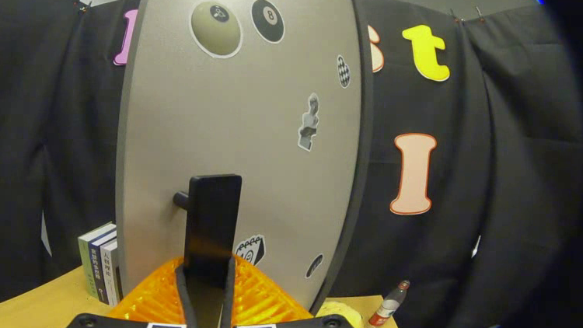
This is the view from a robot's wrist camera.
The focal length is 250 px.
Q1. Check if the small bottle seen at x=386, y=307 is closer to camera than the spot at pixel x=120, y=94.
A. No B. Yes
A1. B

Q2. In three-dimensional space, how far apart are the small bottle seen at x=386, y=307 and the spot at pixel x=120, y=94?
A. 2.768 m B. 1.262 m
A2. B

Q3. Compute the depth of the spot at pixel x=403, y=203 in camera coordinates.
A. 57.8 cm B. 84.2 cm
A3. B

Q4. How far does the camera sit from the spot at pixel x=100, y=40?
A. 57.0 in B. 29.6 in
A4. B

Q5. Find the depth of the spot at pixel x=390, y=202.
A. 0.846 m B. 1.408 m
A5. A

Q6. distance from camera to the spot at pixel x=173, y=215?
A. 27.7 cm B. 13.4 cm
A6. B

